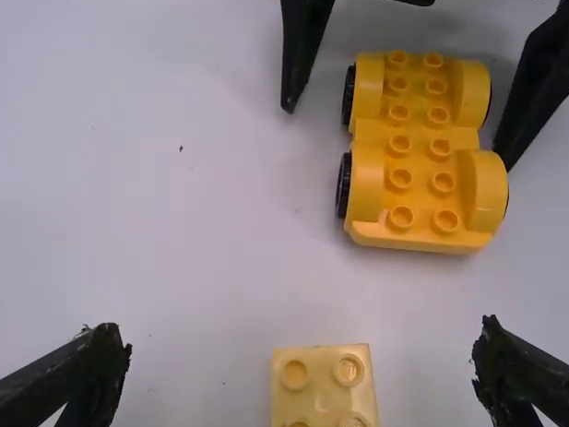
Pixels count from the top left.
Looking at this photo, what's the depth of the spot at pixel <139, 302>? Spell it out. Fourteen centimetres
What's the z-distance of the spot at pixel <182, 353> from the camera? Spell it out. Fourteen centimetres
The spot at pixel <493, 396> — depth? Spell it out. Eight centimetres
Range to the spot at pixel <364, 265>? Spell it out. Fifteen centimetres
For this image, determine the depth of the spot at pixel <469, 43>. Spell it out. Twenty centimetres
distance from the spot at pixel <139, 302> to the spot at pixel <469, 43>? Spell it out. Twenty-two centimetres
